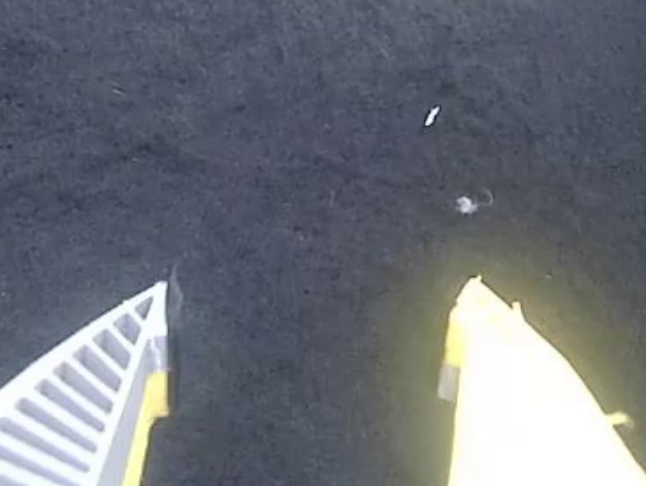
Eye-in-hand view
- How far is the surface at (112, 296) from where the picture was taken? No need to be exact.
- Its depth is about 7 inches.
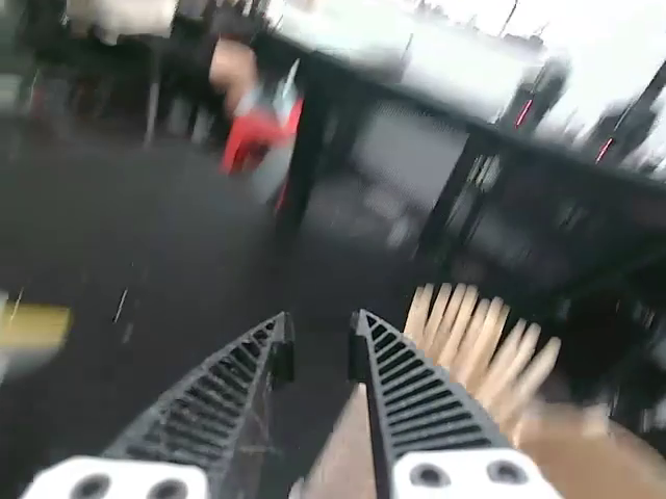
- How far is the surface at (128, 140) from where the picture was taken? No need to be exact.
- Its depth is about 22 inches.
